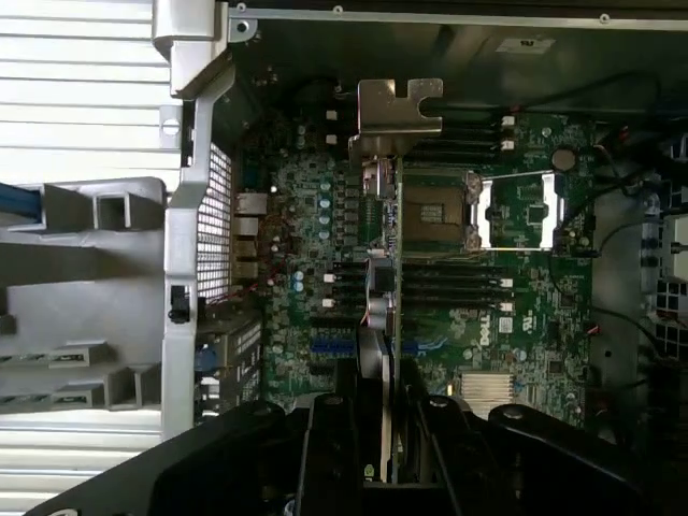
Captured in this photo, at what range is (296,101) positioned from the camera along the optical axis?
1.161 ft

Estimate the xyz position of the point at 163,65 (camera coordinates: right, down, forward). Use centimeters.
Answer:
(-16.6, -18.4, 38.9)

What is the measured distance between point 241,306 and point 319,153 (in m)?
0.147

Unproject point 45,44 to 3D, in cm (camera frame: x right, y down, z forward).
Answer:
(-27.8, -20.4, 39.1)

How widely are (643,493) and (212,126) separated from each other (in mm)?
255

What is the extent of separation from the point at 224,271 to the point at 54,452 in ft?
0.853

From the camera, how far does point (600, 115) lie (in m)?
0.359

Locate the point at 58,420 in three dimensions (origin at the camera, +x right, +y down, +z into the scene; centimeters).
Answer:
(-26.5, 14.7, 39.0)

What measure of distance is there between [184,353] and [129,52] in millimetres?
321

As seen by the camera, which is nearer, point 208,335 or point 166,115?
point 208,335

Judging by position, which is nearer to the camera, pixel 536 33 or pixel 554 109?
pixel 536 33

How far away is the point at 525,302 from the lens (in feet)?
1.188

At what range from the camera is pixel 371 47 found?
0.257 m

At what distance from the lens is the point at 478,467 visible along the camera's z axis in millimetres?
80

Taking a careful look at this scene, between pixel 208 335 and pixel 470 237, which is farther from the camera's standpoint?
pixel 470 237

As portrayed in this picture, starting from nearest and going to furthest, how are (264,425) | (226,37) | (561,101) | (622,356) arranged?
(264,425) → (226,37) → (561,101) → (622,356)

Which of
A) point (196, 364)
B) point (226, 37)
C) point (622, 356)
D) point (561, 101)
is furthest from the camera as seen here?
point (622, 356)

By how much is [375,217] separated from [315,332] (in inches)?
4.41

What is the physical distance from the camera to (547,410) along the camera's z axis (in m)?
0.362

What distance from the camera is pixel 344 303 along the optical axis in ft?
1.191

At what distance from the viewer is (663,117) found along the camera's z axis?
351mm

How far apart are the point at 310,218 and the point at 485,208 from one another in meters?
0.147

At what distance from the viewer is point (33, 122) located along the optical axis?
39.2cm
